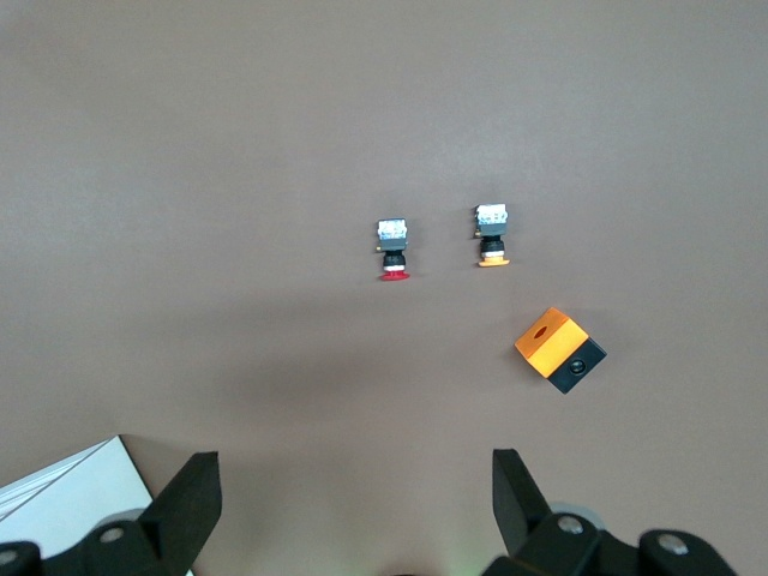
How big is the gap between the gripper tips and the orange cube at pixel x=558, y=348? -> Approximately 0.441m.
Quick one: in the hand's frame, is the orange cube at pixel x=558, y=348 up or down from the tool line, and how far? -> Down: 0.054m.
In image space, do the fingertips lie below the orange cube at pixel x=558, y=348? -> Yes.
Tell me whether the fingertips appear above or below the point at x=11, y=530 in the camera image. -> Above.
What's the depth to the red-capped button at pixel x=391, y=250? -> Approximately 0.595m.
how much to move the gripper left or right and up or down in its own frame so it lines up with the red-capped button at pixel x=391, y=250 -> Right: 0.022m and up: 0.060m.
